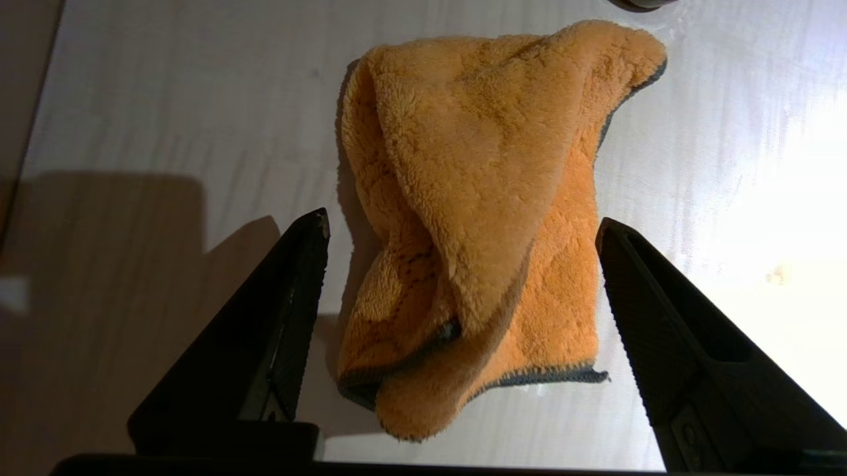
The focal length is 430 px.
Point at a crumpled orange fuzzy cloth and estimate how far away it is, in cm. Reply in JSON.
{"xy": [476, 218], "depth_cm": 13.1}
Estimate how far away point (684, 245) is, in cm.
23.3
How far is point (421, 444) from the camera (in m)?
0.19
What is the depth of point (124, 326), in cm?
15.7
